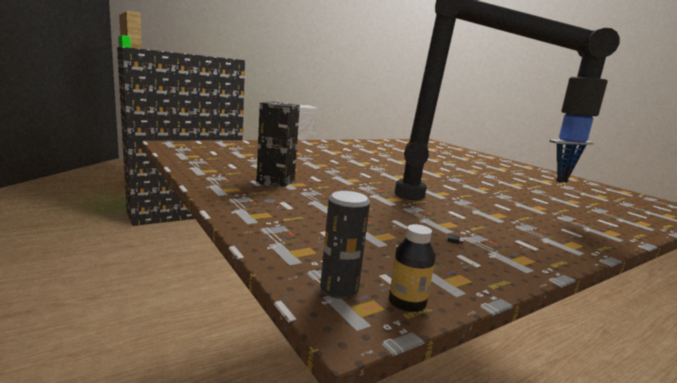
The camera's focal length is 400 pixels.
Input: From this vantage point, how far off is the surface at column 571, row 158 in centimetres?
Output: About 91.3 cm
Input: What distance separates the box at column 277, row 144 from the camera in centimetres?
Output: About 93.6 cm
Input: In this image, is the can at column 344, row 243 over 22 cm away from the camera?
Output: Yes
Input: which is nearer, the surface at column 123, row 319 or the bottle at column 413, row 270
Output: The bottle at column 413, row 270
Input: How far into the scene is the surface at column 32, row 368, counting from the camera in centimetres?
Output: About 152.6 cm
Input: Quick check: how far is the bottle at column 413, row 270 from the surface at column 32, row 368 in centimetres?
Output: About 174.5 cm
Input: Find the distance between the surface at column 179, row 278 and the can at column 344, row 243. (in centimetres)
Output: About 202.2 cm
